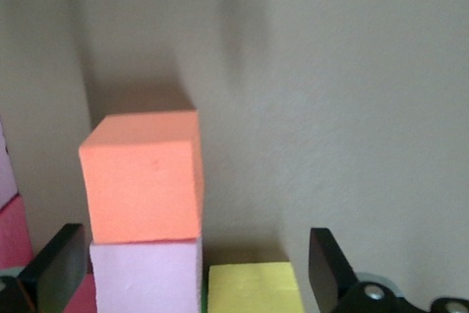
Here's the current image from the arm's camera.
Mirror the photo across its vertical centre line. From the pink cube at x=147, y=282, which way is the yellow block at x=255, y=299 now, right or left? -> left
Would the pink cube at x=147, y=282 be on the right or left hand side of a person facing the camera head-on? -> right
